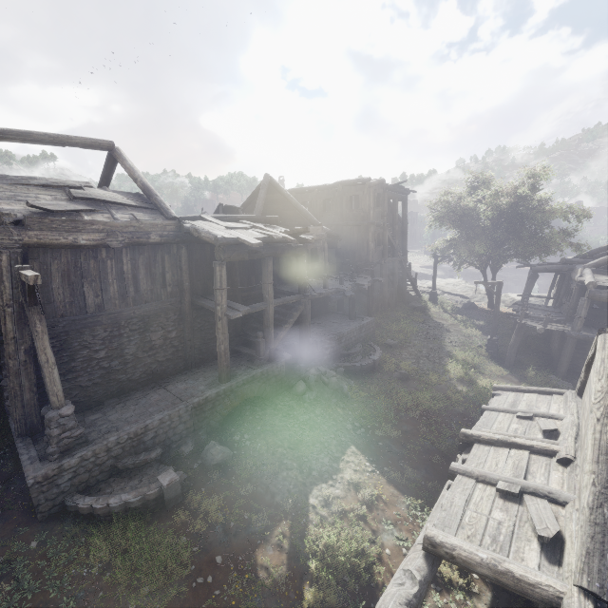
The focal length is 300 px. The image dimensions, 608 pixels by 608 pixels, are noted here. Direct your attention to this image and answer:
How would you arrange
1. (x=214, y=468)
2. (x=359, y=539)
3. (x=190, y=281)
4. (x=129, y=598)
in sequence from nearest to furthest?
1. (x=129, y=598)
2. (x=359, y=539)
3. (x=214, y=468)
4. (x=190, y=281)

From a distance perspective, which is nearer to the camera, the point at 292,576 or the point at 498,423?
the point at 292,576

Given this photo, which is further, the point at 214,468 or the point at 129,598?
the point at 214,468

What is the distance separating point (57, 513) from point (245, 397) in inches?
228

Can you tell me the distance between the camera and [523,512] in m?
6.15

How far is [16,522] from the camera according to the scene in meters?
7.14

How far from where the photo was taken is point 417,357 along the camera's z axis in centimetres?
1775

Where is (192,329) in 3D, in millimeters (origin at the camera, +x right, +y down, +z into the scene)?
(-4535, 1023, 12352)

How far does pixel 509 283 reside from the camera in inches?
2154

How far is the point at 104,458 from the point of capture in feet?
26.5

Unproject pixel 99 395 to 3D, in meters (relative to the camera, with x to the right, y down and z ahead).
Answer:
(-6.80, 3.04, 10.09)

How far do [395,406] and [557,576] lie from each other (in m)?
8.43

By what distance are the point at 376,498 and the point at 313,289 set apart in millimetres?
9113

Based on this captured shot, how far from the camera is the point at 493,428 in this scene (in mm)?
9320

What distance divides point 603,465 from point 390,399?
8.63 metres

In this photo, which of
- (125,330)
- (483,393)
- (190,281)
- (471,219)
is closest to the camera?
(125,330)

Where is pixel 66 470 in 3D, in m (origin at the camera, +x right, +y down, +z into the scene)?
(-5.84, 4.09, 7.46)

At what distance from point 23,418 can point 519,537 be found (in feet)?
39.6

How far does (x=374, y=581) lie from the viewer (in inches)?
272

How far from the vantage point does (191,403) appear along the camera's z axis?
32.3 feet

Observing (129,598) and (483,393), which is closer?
(129,598)

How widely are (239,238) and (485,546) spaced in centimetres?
997

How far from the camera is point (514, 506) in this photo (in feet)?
20.7
